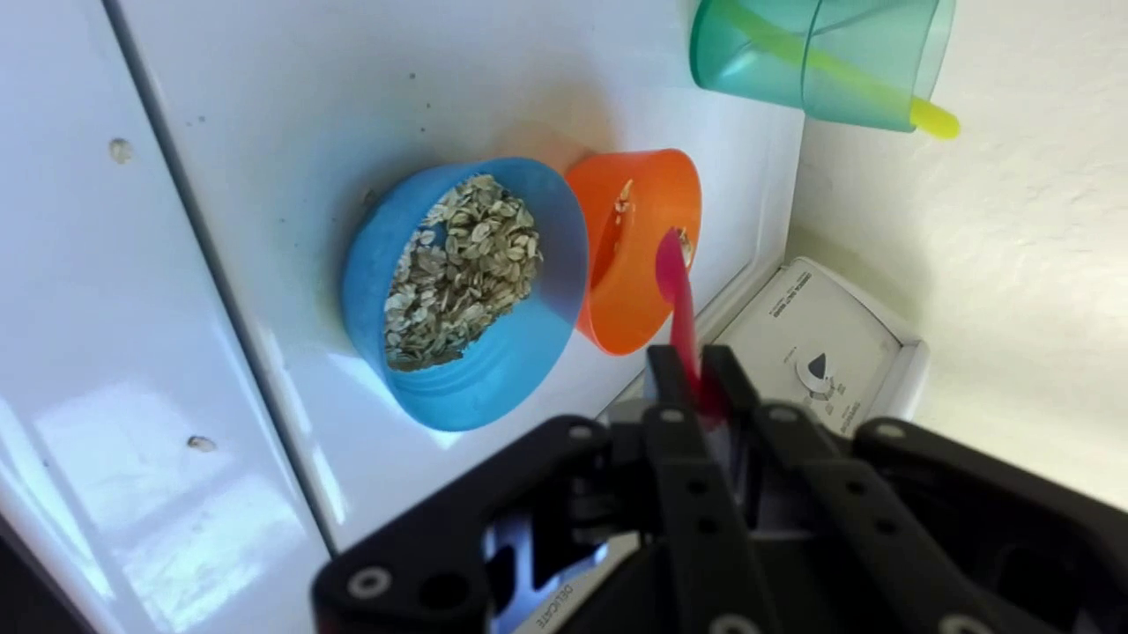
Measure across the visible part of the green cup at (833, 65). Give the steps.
Actual size ≈ 15.2 cm
Edges: (691, 65), (940, 65)
Size in pixels = 940 − 691 = 249 px
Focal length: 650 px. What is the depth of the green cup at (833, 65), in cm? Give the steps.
Distance = focal length × actual size / size in pixels = 650 × 15.2 / 249 = 39.7 cm
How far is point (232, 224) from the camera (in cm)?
22.0
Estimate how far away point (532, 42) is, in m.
0.304
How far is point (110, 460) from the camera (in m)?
0.212
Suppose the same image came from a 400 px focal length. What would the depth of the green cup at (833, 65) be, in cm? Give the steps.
Distance = focal length × actual size / size in pixels = 400 × 15.2 / 249 = 24.4 cm
